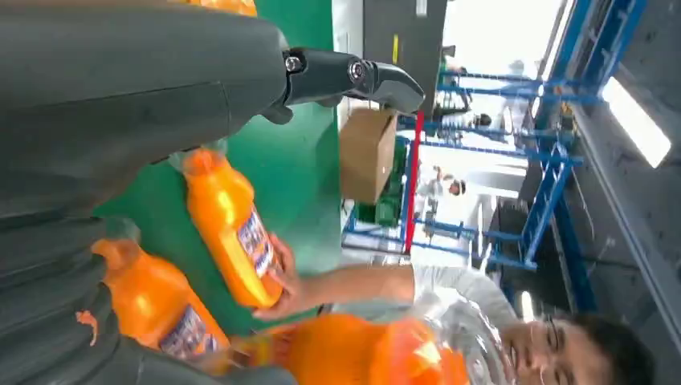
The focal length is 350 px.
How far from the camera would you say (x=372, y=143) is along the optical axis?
2.883 feet

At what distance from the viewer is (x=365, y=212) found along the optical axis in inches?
124.27

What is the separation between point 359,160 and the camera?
91.4cm

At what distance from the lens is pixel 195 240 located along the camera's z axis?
0.405 meters

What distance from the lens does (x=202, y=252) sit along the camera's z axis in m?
0.422

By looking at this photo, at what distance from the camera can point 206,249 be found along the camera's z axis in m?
0.429
